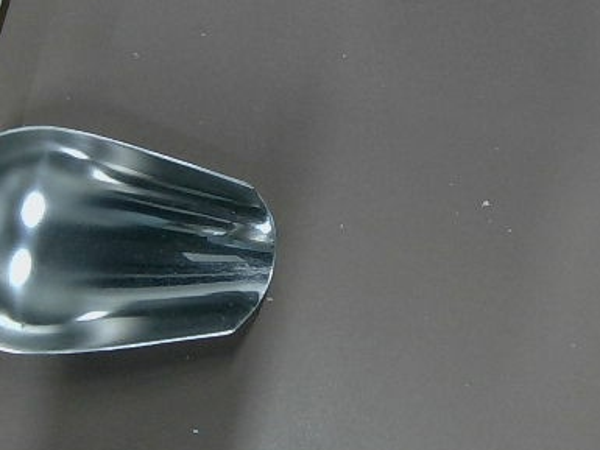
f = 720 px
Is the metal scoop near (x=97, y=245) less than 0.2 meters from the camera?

No.

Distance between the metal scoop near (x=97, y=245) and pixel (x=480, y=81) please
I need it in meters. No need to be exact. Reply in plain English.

That's roughly 0.20 meters.

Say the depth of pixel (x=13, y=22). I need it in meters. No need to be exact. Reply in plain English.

About 0.36 meters.

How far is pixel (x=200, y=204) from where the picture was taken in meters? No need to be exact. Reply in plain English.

Somewhere near 0.34 meters.

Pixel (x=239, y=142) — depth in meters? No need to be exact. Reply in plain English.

It's about 0.35 meters away.

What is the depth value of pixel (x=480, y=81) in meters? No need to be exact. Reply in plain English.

Approximately 0.34 meters.

